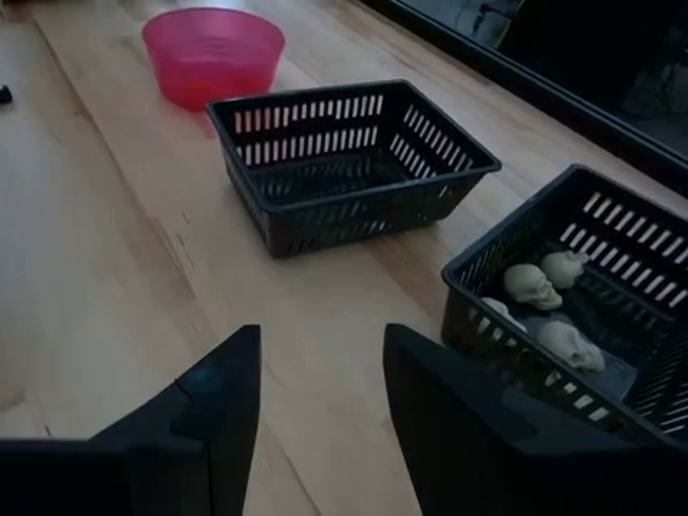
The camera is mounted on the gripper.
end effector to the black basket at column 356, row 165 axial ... 25.7cm
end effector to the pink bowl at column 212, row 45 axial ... 38.1cm
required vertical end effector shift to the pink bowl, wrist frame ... up: 9.1cm
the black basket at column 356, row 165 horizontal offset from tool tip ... right: 4.8cm
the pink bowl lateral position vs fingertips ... left: 7.2cm
